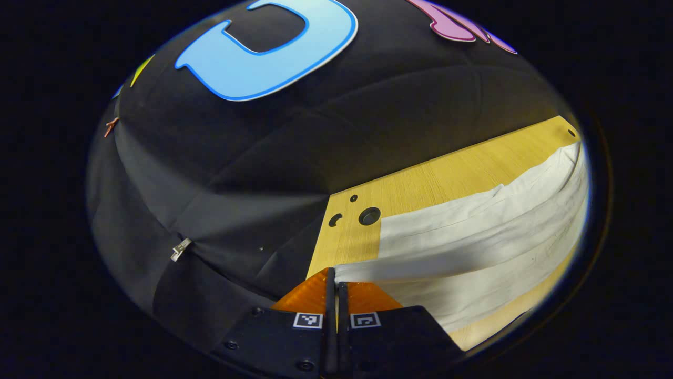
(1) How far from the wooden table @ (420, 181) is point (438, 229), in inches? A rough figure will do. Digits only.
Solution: 6
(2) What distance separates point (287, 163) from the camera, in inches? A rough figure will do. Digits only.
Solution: 15
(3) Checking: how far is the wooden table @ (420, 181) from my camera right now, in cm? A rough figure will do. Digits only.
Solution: 37
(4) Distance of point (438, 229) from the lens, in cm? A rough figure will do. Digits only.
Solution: 26
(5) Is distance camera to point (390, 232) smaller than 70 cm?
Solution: Yes.
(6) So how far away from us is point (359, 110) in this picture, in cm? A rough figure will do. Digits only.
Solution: 26
